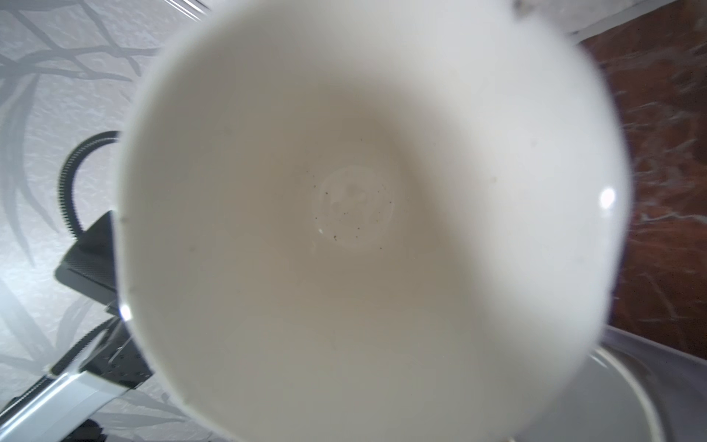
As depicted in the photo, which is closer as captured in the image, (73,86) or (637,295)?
(637,295)

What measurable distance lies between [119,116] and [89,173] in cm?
13.6

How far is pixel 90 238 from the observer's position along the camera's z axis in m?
0.211

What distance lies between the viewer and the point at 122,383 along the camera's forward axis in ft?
0.842

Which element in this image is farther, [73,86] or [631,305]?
[73,86]

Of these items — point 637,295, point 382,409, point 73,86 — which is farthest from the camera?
point 73,86

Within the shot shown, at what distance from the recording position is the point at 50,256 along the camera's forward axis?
54.6cm

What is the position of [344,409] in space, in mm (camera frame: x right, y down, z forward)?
(0, 44, 62)

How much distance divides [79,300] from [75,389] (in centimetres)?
47.0

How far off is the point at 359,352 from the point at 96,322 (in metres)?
0.812

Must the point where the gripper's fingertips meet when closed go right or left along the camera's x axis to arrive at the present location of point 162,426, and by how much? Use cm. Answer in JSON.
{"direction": "left", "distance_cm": 49.5}

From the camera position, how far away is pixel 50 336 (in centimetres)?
55.8

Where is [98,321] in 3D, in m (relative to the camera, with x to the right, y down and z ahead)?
(-0.585, 0.220, 0.591)

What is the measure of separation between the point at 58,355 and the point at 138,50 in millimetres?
683

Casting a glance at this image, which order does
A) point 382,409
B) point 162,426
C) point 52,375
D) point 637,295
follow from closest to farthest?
1. point 382,409
2. point 637,295
3. point 52,375
4. point 162,426

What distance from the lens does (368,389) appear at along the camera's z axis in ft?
0.197

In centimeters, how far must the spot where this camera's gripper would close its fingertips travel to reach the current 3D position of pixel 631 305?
26.2

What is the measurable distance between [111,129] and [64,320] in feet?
1.384

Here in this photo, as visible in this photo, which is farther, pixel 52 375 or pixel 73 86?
pixel 73 86

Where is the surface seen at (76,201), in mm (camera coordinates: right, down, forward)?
(-601, -46, 557)

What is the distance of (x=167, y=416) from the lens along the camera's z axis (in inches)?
26.75

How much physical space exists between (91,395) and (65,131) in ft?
1.866

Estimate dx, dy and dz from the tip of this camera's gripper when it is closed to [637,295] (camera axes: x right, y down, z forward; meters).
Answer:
(0.241, 0.005, 0.108)

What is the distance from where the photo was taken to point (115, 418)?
63.1cm

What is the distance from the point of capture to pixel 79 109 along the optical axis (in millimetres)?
543

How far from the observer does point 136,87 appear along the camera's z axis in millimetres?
580

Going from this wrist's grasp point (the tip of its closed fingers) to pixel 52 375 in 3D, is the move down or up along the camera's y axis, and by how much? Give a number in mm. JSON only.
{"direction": "down", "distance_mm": 100}
